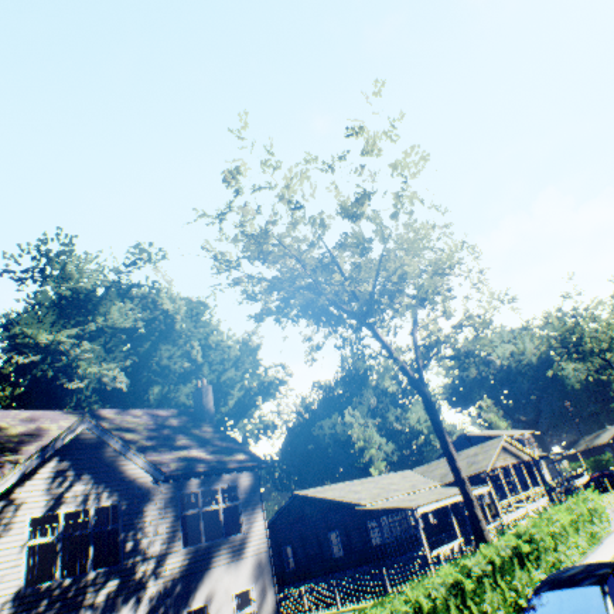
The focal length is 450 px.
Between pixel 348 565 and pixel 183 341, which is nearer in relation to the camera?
pixel 348 565

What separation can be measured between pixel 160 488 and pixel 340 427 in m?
52.3

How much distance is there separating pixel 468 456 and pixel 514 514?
5577 millimetres

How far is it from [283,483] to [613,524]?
56477 millimetres

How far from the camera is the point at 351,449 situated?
2563 inches

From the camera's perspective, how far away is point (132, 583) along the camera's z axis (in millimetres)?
16652

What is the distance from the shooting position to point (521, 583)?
44.8ft

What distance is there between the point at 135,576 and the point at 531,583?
42.5ft

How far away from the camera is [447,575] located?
11.8 m

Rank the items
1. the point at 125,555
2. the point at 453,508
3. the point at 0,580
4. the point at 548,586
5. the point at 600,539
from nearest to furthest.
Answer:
the point at 548,586 < the point at 0,580 < the point at 125,555 < the point at 600,539 < the point at 453,508

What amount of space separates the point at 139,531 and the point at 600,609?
15006 mm

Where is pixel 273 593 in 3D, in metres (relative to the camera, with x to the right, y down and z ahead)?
(-1.18, 11.53, 19.75)

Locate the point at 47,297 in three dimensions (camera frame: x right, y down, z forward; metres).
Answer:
(-28.19, -1.25, 53.26)

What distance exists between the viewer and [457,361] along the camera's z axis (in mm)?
25402

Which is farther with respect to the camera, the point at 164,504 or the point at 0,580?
the point at 164,504

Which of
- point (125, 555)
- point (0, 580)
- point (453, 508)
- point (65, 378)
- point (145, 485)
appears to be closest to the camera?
point (0, 580)

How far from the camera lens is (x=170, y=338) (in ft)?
173

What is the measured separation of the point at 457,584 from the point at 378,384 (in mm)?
69765

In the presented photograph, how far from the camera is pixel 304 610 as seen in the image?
2688 centimetres

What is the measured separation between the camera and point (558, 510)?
18.6m

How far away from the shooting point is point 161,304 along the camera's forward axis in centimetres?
5598

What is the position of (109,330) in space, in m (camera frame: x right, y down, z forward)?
(-19.46, 2.14, 48.20)

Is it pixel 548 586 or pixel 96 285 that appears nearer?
pixel 548 586
